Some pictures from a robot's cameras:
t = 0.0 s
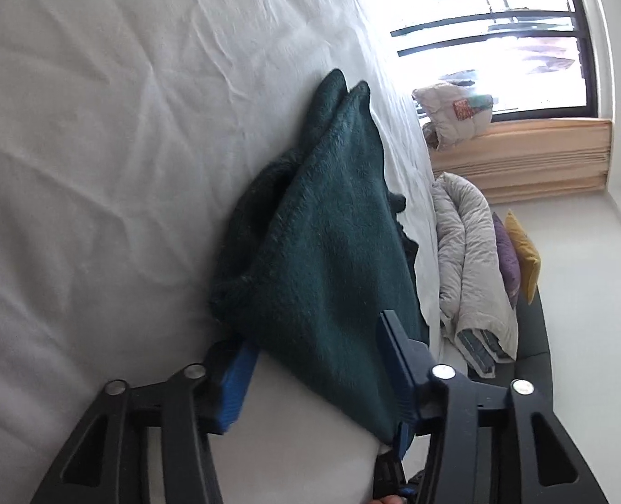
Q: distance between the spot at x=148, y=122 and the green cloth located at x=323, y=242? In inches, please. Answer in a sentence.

Measured in 3D, the distance from the spot at x=148, y=122 to the green cloth located at x=323, y=242 is 4.0 inches.

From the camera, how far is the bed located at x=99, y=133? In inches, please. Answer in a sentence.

As far as I can tell, the bed located at x=99, y=133 is 2.4 inches from the camera.

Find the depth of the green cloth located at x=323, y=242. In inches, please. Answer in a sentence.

Relative to the camera, the green cloth located at x=323, y=242 sits at a depth of 5.8 inches.

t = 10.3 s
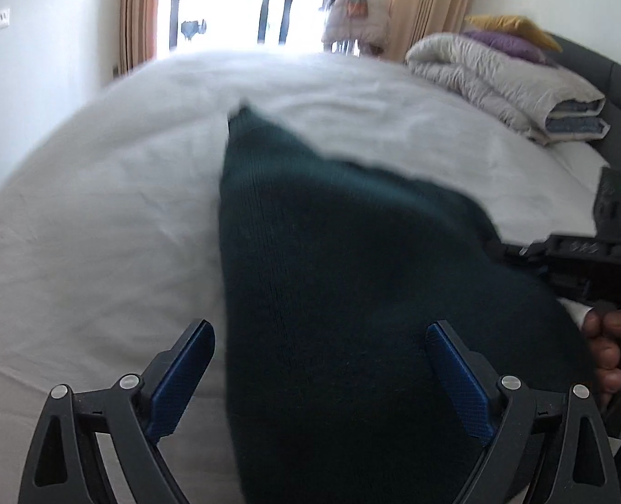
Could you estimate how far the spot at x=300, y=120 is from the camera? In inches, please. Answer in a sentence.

The camera sees the spot at x=300, y=120 at a depth of 14.0 inches.

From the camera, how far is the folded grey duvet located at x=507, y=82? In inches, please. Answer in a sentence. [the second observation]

Measured from the camera, the folded grey duvet located at x=507, y=82 is 29.5 inches away.

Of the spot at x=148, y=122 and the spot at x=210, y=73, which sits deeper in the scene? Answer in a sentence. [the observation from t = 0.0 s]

Of the spot at x=148, y=122 and the spot at x=210, y=73, the more distant from the viewpoint is the spot at x=210, y=73.

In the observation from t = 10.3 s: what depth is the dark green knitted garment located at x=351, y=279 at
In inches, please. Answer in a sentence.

Looking through the camera, the dark green knitted garment located at x=351, y=279 is about 5.6 inches away.

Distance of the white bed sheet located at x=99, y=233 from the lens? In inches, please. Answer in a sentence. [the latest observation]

The white bed sheet located at x=99, y=233 sits 6.7 inches from the camera.

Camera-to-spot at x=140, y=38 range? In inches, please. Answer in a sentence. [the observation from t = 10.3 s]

Along the camera's viewing axis, the spot at x=140, y=38 is 52.2 inches out.

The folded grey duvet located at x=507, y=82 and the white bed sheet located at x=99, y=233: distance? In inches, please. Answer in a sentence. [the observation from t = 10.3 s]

distance from the folded grey duvet located at x=507, y=82 to the white bed sheet located at x=99, y=233 is roughly 50.0 inches

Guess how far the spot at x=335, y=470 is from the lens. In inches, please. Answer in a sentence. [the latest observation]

The distance from the camera to the spot at x=335, y=470 is 3.6 inches.

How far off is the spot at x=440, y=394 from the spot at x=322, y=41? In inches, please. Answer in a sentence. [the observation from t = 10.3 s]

The real-world distance between the spot at x=322, y=41 and the spot at x=440, y=394 is approximately 87.8 inches.

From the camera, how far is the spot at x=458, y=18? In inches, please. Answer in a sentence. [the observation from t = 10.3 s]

The distance between the lens and the spot at x=458, y=18 is 61.9 inches.

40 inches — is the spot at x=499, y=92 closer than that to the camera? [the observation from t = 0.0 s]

No

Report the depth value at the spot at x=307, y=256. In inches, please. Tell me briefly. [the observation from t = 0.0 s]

The spot at x=307, y=256 is at a depth of 5.0 inches.

